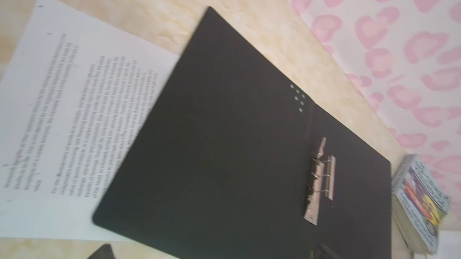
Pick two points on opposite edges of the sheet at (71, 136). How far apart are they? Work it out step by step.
Real size ~ 20.9 cm
Edge pixels: (26, 237), (120, 30)
Apparent size = sqrt((120 - 26)**2 + (237 - 30)**2) = 227 px
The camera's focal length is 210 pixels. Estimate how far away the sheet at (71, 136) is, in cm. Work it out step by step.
Distance from the camera = focal length * real size / apparent size = 210 * 20.9 / 227 = 19.3 cm
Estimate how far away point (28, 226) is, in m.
0.168
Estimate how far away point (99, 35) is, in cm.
23.1
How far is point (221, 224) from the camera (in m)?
0.247
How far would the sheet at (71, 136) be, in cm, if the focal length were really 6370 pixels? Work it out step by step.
Distance from the camera = focal length * real size / apparent size = 6370 * 20.9 / 227 = 586.5 cm
